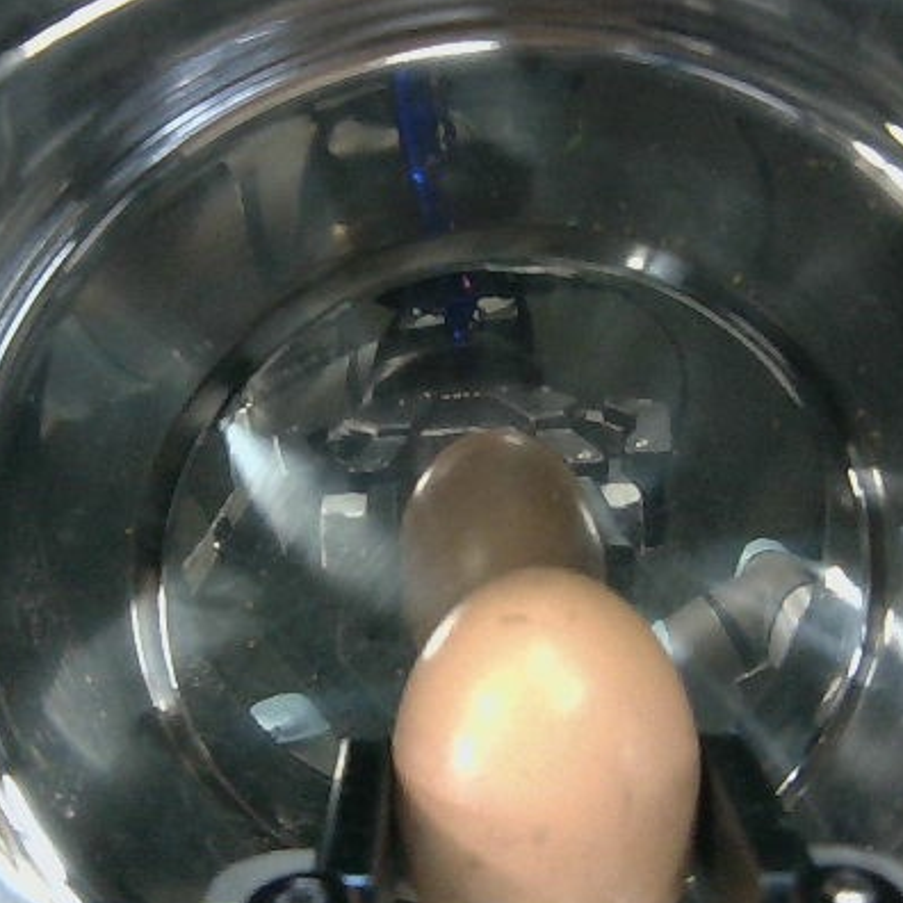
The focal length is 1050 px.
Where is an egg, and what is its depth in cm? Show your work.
Location: (548, 730)
Edges: (395, 766), (698, 766)
Span in the image = 698 - 395 = 303 px
True span ~ 3.9 cm
Distance = focal length * true span / span in the image = 1050 * 3.9 / 303 = 13.5 cm
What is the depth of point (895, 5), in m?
0.130
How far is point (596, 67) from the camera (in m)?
0.158
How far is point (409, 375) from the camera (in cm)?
18.4
